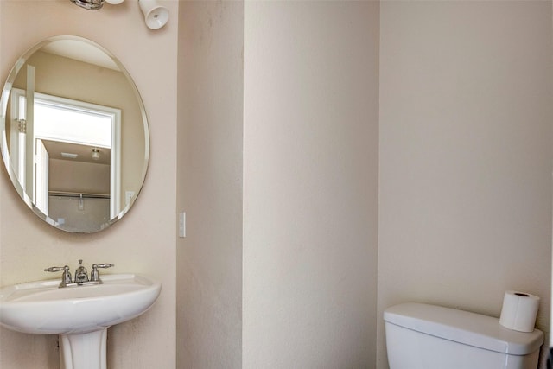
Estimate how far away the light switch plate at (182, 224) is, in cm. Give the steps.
Endpoints: (182, 211), (182, 237)
Physical size ≈ 12.2 cm
Apparent size = 237 - 211 = 26 px
Focal length ≈ 350 px
Depth = focal length · physical size / apparent size = 350 · 12.2 / 26 = 164.2 cm
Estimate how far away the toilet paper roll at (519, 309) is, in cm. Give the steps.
Endpoints: (523, 292), (515, 331)
Physical size ≈ 12.2 cm
Apparent size = √((523 - 515)² + (331 - 292)²) = 40 px
Depth = focal length · physical size / apparent size = 350 · 12.2 / 40 = 106.8 cm
